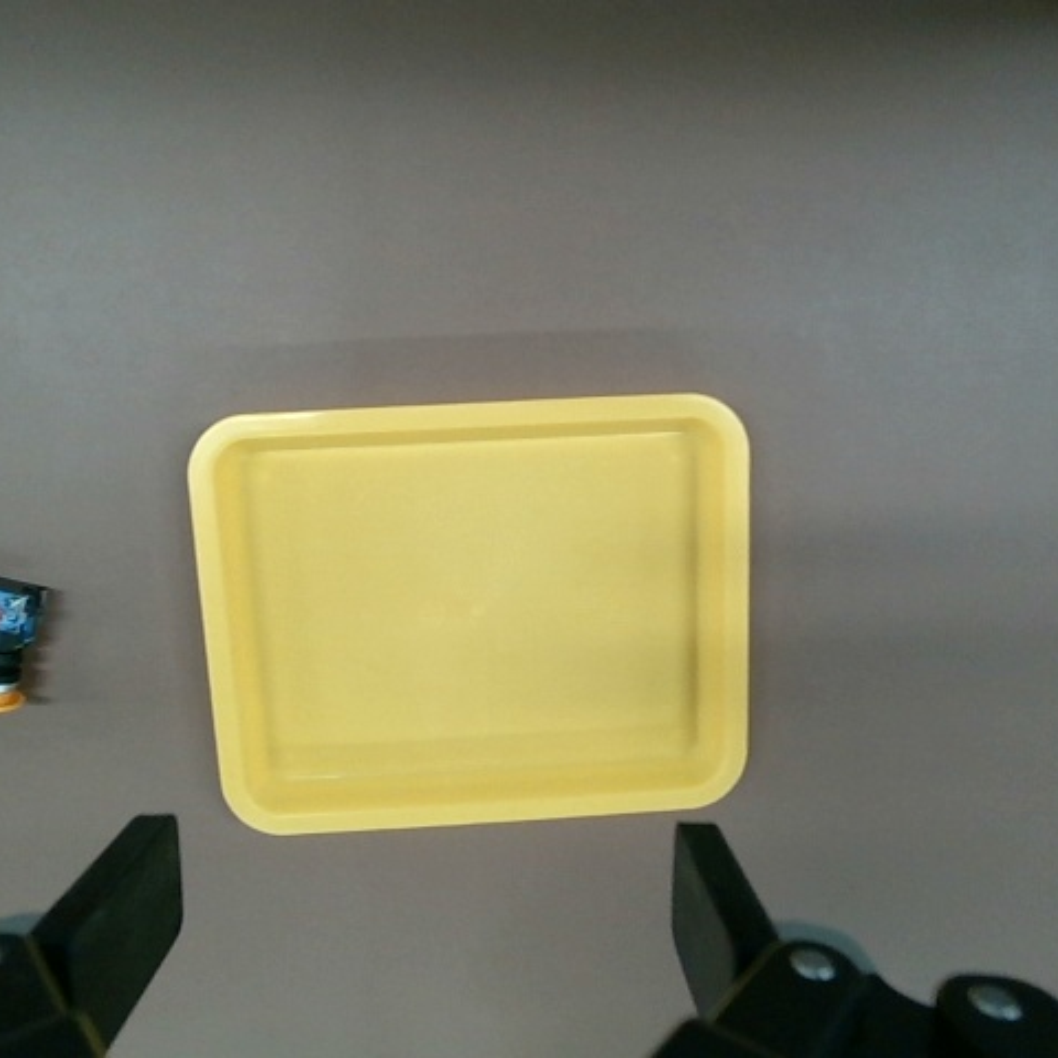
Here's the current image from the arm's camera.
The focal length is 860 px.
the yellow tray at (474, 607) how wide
Somewhere near 333 millimeters.

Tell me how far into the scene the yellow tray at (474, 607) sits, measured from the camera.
Its depth is about 551 millimeters.

